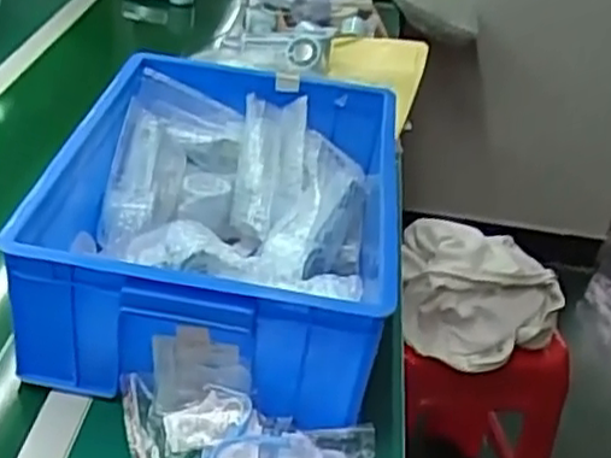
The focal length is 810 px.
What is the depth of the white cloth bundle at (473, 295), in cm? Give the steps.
Endpoints: (401, 295), (564, 296)
True size ~ 24.3 cm
Apparent size = sqrt((564 - 401)**2 + (296 - 295)**2) = 163 px
Depth = focal length * true size / apparent size = 810 * 24.3 / 163 = 120.8 cm
